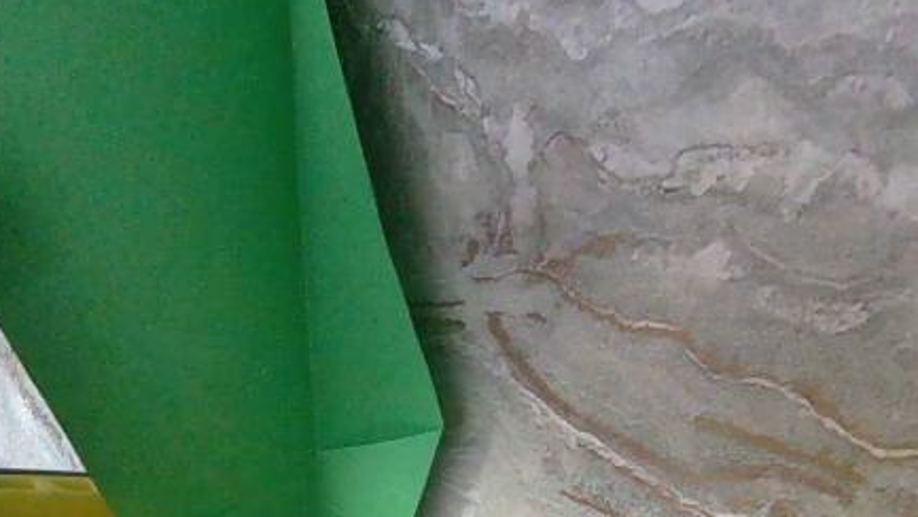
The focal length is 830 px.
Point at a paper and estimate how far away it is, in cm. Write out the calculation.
Pixel: (115, 104)
Edges: (18, 352), (386, 254)
Size in the image = sqrt((386 - 18)**2 + (352 - 254)**2) = 381 px
True size ~ 6.6 cm
Depth = focal length * true size / size in the image = 830 * 6.6 / 381 = 14.4 cm
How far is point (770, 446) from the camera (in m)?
0.101
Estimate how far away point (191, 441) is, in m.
0.151
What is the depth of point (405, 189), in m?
0.140
